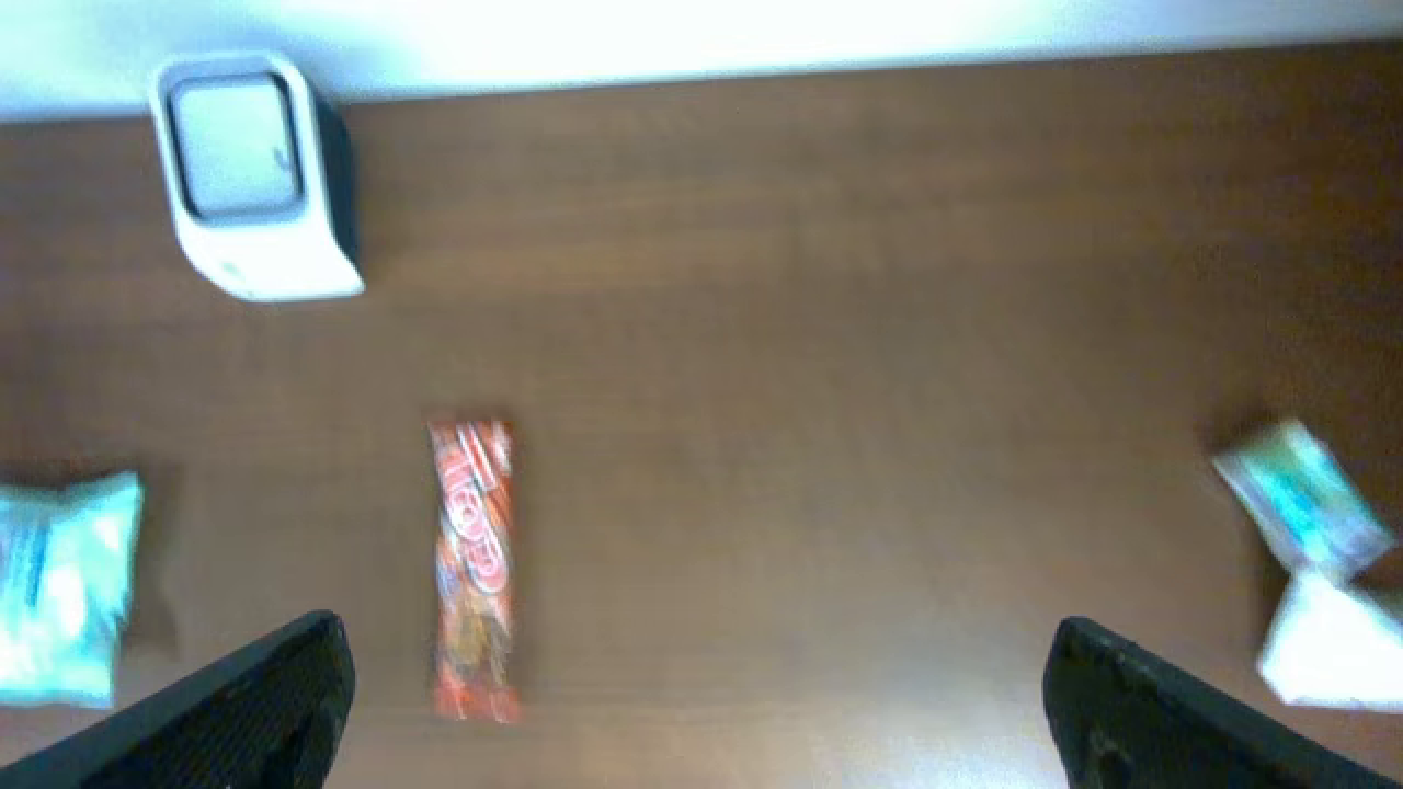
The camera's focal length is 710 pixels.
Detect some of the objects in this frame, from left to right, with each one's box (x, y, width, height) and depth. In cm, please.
- light blue plastic packet: [0, 473, 142, 235]; 40.7 cm
- white object: [151, 53, 213, 249]; 41.7 cm
- red snack bar: [430, 421, 90, 302]; 45.9 cm
- green and white packet: [1214, 421, 182, 162]; 42.4 cm
- white object: [1258, 572, 145, 140]; 41.8 cm

